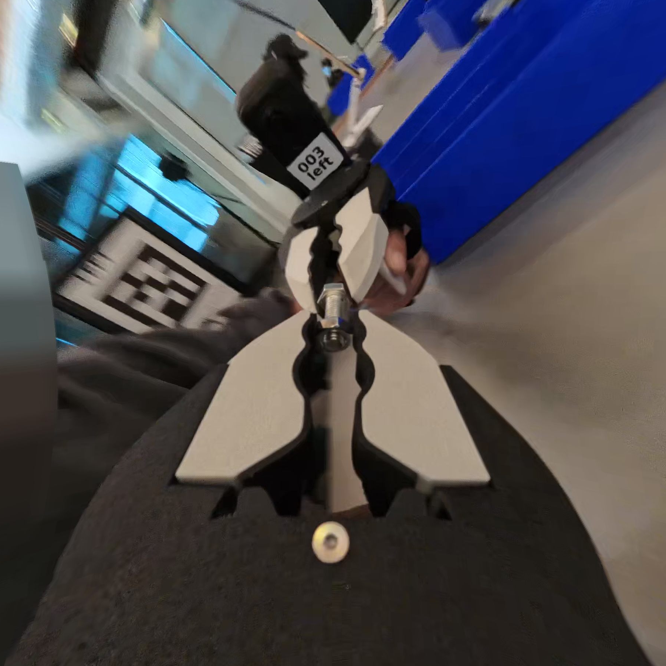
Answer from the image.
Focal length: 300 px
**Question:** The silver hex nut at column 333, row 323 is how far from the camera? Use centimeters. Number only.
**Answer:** 13.4

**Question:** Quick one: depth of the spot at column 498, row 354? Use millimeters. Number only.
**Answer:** 246

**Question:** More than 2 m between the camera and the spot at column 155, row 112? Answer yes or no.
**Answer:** yes

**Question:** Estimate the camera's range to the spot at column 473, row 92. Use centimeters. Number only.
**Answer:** 41.5

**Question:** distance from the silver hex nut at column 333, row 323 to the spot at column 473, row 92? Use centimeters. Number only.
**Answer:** 47.5

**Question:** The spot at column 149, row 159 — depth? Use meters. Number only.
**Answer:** 4.214

